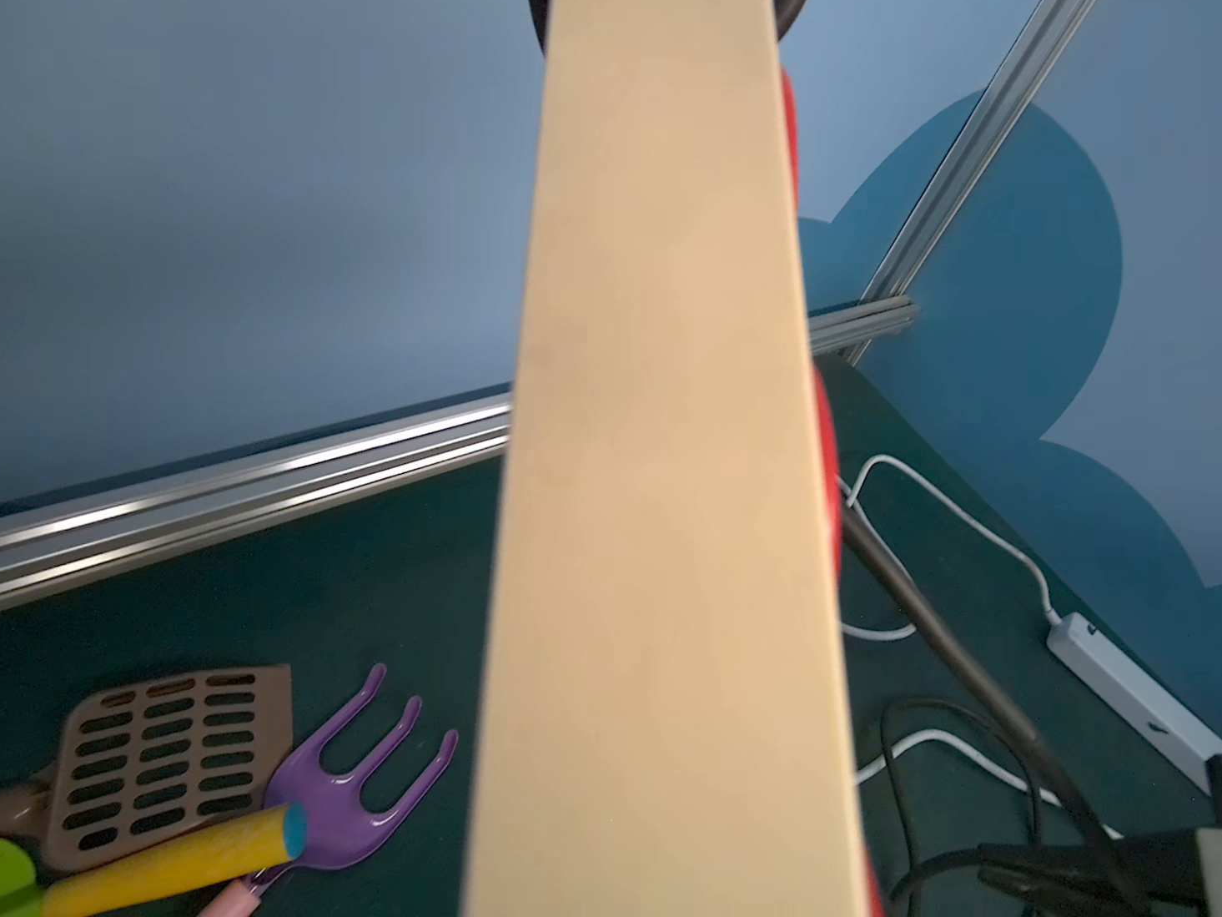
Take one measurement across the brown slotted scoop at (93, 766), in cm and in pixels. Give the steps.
Real size ≈ 7.6 cm
Opposite edges: (73, 710), (125, 854)
Size in the image = √((125 − 73)² + (854 − 710)²) = 153 px
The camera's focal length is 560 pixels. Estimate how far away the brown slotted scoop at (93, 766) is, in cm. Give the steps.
Depth = focal length × real size ÷ size in the image = 560 × 7.6 ÷ 153 = 27.8 cm
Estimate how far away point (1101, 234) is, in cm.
55.6
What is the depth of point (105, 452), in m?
0.30
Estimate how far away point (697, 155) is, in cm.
6.3
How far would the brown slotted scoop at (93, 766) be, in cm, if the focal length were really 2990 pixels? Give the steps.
Depth = focal length × real size ÷ size in the image = 2990 × 7.6 ÷ 153 = 148.5 cm
